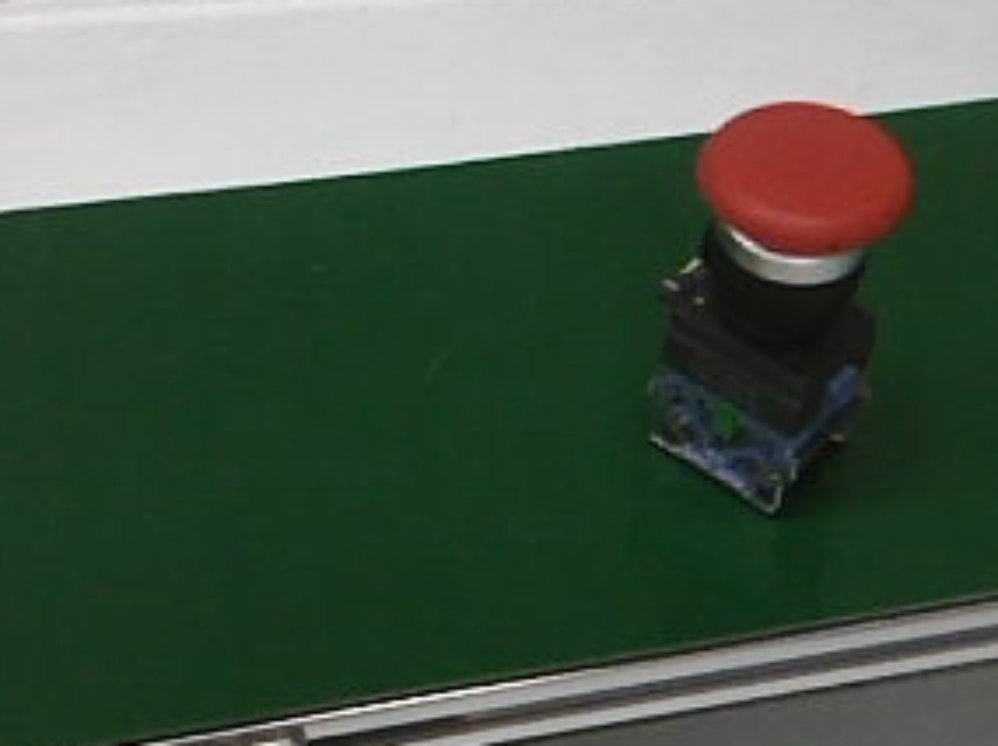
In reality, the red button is 3.7 cm wide.
